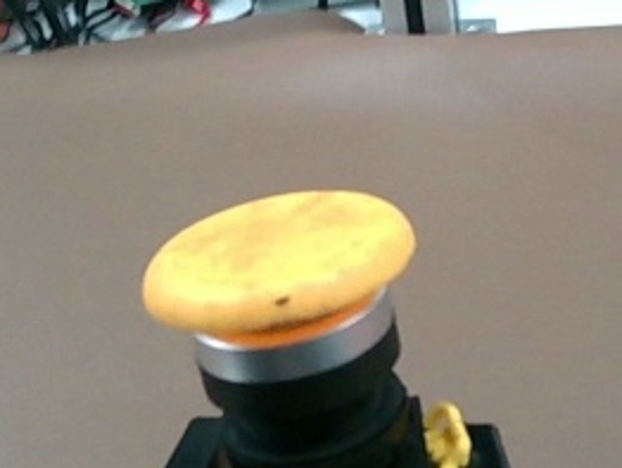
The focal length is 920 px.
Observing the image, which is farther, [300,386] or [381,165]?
[381,165]

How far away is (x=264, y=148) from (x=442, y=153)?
3.60 inches

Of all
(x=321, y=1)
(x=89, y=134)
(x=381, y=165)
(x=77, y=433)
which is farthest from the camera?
(x=321, y=1)

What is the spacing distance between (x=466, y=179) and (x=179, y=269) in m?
0.293

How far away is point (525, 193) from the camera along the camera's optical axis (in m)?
0.387

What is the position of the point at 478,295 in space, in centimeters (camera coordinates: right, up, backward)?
(6.2, -2.3, -34.0)

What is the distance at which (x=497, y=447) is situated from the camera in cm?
15.3

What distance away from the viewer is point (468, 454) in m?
0.148

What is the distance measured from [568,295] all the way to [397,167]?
0.400 ft

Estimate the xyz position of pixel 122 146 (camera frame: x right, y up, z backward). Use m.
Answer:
(-0.098, 0.047, -0.494)

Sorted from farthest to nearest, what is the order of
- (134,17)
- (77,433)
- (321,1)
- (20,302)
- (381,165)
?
1. (134,17)
2. (321,1)
3. (381,165)
4. (20,302)
5. (77,433)

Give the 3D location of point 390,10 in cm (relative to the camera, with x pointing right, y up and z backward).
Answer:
(4.7, 13.3, -53.6)

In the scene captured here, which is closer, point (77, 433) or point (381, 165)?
point (77, 433)

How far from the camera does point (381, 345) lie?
0.126 m

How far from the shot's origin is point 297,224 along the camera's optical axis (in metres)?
0.133

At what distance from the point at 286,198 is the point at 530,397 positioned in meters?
0.179

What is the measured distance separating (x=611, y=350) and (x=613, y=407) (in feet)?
0.082

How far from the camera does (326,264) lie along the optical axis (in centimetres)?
12.0

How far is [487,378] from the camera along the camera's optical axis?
30.5 centimetres

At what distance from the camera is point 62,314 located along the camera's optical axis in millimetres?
382

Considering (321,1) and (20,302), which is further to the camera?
(321,1)

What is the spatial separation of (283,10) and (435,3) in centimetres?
14.6

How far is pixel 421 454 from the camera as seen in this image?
0.134 m
